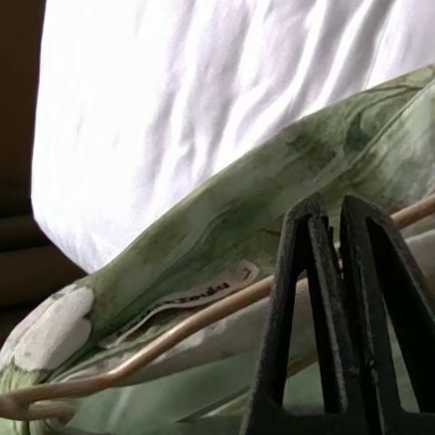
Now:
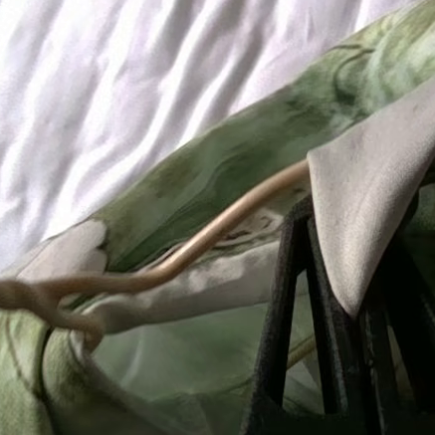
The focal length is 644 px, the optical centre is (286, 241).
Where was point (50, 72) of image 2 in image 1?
[206, 18]
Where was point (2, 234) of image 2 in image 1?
[177, 178]
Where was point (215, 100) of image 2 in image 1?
[360, 30]
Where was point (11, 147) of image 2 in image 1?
[178, 96]
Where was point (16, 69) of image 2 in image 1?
[177, 19]
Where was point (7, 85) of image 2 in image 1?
[171, 35]
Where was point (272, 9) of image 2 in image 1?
out of view
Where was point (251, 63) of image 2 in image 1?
out of view
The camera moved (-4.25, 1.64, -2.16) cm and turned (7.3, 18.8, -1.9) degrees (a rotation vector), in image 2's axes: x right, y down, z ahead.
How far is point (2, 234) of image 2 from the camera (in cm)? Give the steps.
Same point in image 1: (177, 178)
Lens distortion: small
With the camera's turn undone = (177, 178) rotated by (-7.3, -18.8, 1.9) degrees = (-60, 251)
Shift in x = -60 - 2 = -62 px
Pixels from centre = -60 - 286 = -346 px
Depth = (focal length * move right - pixels from centre * move ahead) / shift = (644 * (-4.25) - (-346) * (-2.16)) / (-62) = (-2737 - 747.36) / (-62) = -3484.36 / (-62) = 56.2 cm
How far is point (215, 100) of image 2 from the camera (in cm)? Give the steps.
Same point in image 1: (360, 30)
Lens distortion: small
With the camera's turn undone = (360, 30) rotated by (-7.3, -18.8, 1.9) degrees = (153, 115)
Shift in x = 153 - 215 = -62 px
Pixels from centre = 153 - 286 = -133 px
Depth = (focal length * move right - pixels from centre * move ahead) / shift = (644 * (-4.25) - (-133) * (-2.16)) / (-62) = (-2737 - 287.28) / (-62) = -3024.28 / (-62) = 48.8 cm
